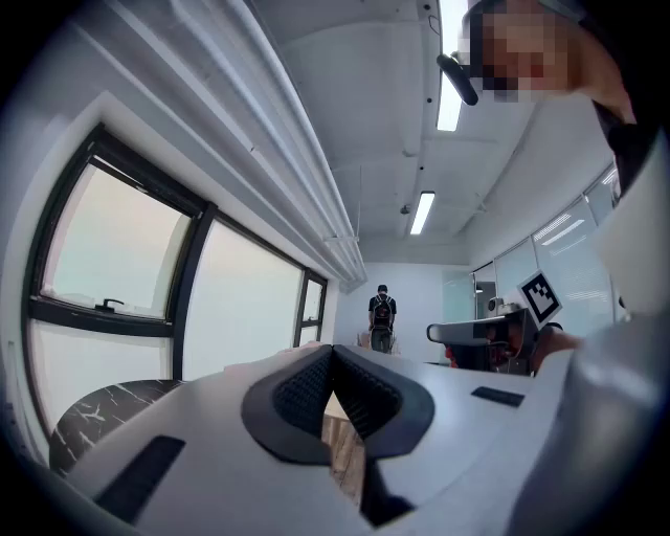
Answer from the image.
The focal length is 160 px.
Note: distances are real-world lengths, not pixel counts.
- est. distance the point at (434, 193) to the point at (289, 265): 226.9 cm
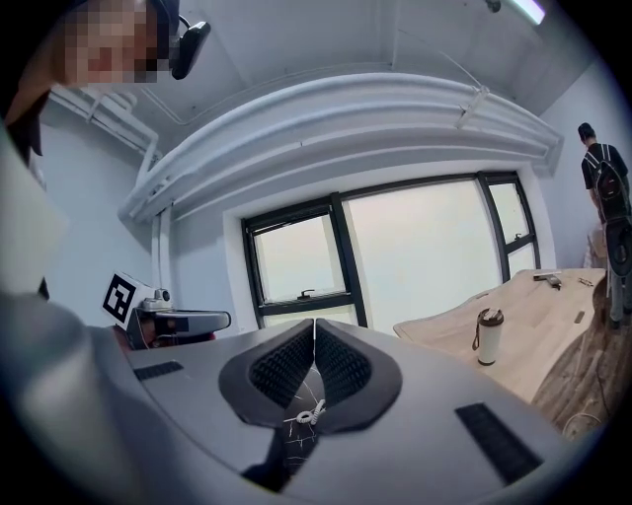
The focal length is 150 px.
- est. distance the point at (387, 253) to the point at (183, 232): 199.9 cm
